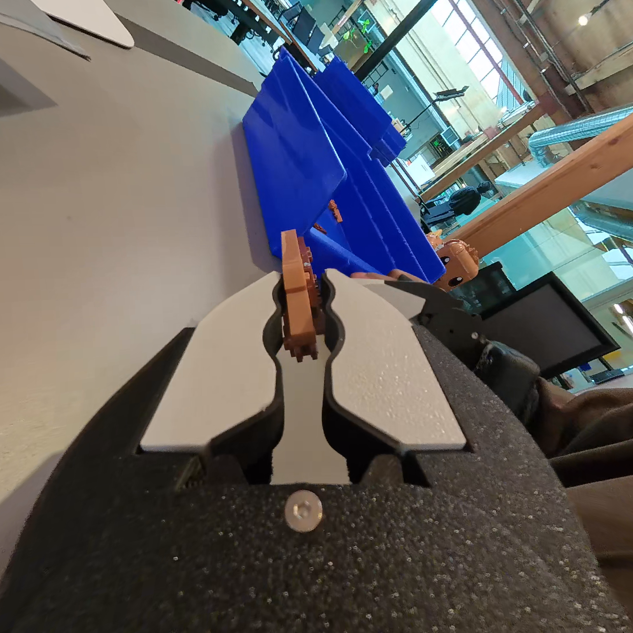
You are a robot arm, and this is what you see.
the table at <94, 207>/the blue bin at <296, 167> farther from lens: blue bin
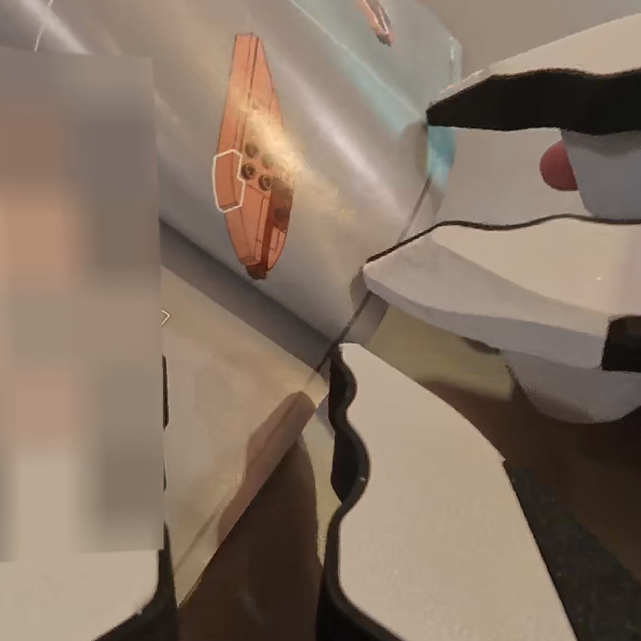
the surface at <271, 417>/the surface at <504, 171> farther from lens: surface at <504, 171>
